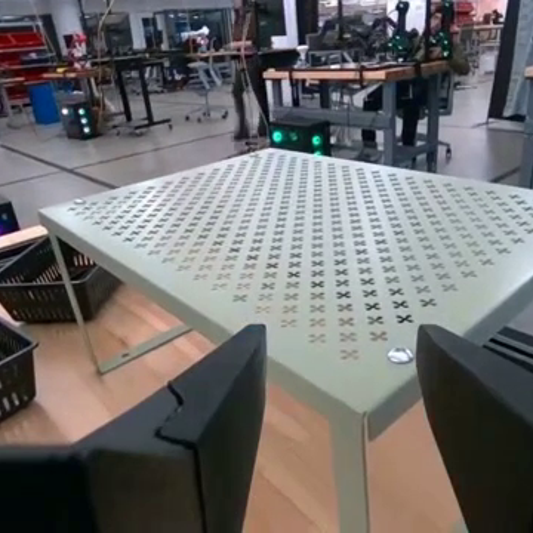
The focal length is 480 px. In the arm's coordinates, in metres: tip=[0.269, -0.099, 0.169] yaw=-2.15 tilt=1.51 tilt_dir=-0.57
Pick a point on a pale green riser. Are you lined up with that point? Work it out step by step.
Pale green riser: at (335, 237)
Spot straight below the gripper: (357, 468)
Error right in the picture ≈ 0.003 m
Error up in the picture ≈ 0.158 m
Picture right, in the arm's axes = (cos(yaw), sin(yaw)) = (cos(-2.15), sin(-2.15)) = (-0.547, -0.837)
Picture up, in the arm's axes = (-sin(yaw), cos(yaw)) = (0.837, -0.547)
Move = error right * picture right + error up * picture up = 0.003 * (-0.547, -0.837) + 0.158 * (0.837, -0.547) = (0.131, -0.089) m
New position = tip + move = (0.269, -0.099) + (0.131, -0.089) = (0.400, -0.188) m
Distance to move = sqrt(0.131^2 + (-0.089)^2) = 0.158 m
Lined up (within 0.02 m)? 0.158 >= 0.02, so no
